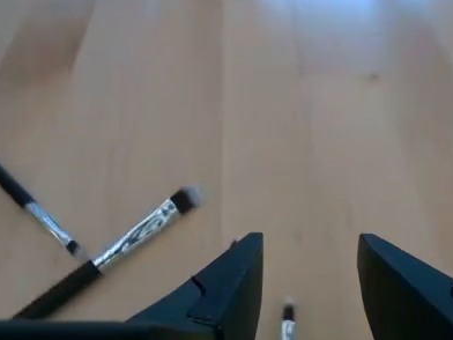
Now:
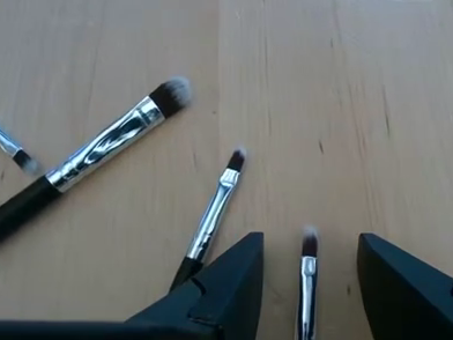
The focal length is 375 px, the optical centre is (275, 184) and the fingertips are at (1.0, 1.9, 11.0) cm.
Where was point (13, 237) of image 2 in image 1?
[65, 306]
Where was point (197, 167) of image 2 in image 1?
[203, 253]
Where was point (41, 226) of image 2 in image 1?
[85, 299]
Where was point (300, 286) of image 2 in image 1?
out of view
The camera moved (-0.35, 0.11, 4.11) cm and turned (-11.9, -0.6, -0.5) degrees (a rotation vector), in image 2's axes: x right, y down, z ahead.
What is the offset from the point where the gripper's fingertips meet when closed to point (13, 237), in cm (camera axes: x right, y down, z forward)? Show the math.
Same point in image 1: (65, 306)
Lens distortion: small
Corrected for the turn = (65, 306) rotated by (11.9, 0.6, 0.5) degrees = (78, 222)
Disparity in x = 78 − 13 = 65 px
Pixels from centre = 78 − 275 = -197 px
Depth = (focal length × move right − pixels from centre × move ahead) ÷ disparity = (375 × (-0.35) − (-197) × 4.11) ÷ 65 = (-131.25 − (-809.67)) ÷ 65 = 678.42 ÷ 65 = 10.4 cm
Right of the camera = (x − centre x) × depth ÷ focal length = (13 − 275) × 10.4 ÷ 375 = -7.3 cm
Down from the camera = (y − centre y) × depth ÷ focal length = (237 − 184) × 10.4 ÷ 375 = 1.5 cm
From the fingertips = (right, down, depth) − fingertips = (-7.3, 1.5, 10.4) − (1.0, 1.9, 11.0) = (-8.3, -0.4, -0.6) cm
Is that point where the fingertips would close? no
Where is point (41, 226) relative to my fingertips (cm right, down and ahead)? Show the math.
Same point in image 1: (85, 299)
Lens distortion: small
Corrected for the turn = (85, 299) rotated by (11.9, 0.6, 0.5) degrees = (97, 216)
Disparity in x = 97 − 41 = 56 px
Pixels from centre = 97 − 275 = -178 px
Depth = (focal length × move right − pixels from centre × move ahead) ÷ disparity = (375 × (-0.35) − (-178) × 4.11) ÷ 56 = (-131.25 − (-731.58)) ÷ 56 = 600.33 ÷ 56 = 10.7 cm
Right of the camera = (x − centre x) × depth ÷ focal length = (41 − 275) × 10.7 ÷ 375 = -6.7 cm
Down from the camera = (y − centre y) × depth ÷ focal length = (226 − 184) × 10.7 ÷ 375 = 1.2 cm
From the fingertips = (right, down, depth) − fingertips = (-6.7, 1.2, 10.7) − (1.0, 1.9, 11.0) = (-7.7, -0.7, -0.3) cm
Is that point where the fingertips would close? no
